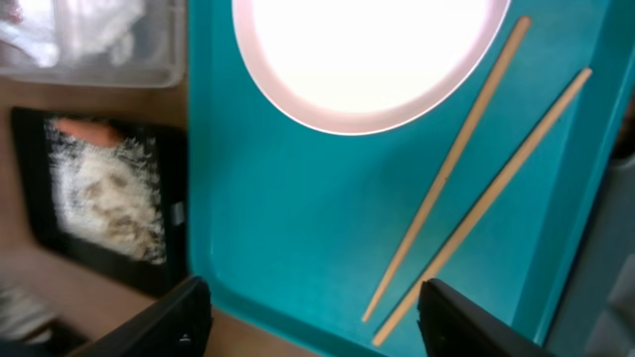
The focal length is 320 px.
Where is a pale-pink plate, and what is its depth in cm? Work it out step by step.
Pixel: (367, 59)
Edge pixels: (247, 67), (473, 67)
Apparent size = 473 − 247 = 226 px
Physical size ≈ 15.9 cm
Distance from the camera = focal length × physical size / apparent size = 320 × 15.9 / 226 = 22.5 cm
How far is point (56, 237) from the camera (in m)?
0.472
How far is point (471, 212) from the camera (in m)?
0.217
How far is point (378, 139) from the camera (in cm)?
23.8
